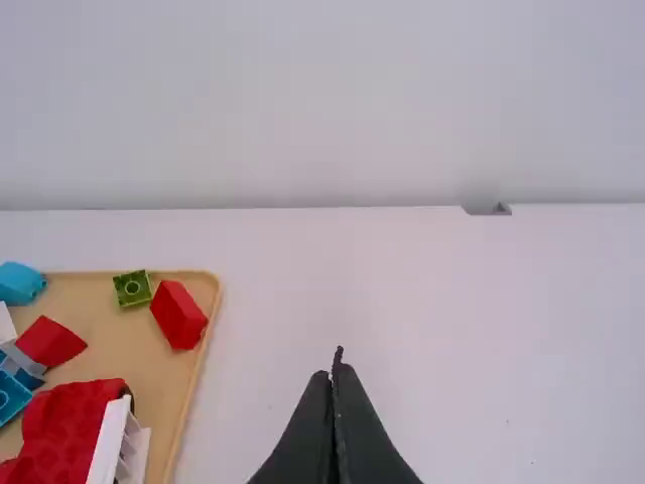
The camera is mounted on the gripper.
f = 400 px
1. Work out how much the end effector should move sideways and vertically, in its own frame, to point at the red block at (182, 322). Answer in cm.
12.5 cm to the left; 13.0 cm down
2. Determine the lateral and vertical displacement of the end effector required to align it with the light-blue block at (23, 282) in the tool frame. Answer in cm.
30.2 cm to the left; 12.8 cm down
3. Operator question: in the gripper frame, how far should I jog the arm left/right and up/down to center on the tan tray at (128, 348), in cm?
17.7 cm to the left; 15.7 cm down
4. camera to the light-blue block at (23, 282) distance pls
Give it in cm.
38.2 cm
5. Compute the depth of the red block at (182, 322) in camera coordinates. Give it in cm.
33.0 cm
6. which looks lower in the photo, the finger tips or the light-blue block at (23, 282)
the finger tips
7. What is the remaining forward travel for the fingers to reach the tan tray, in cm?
19.6 cm
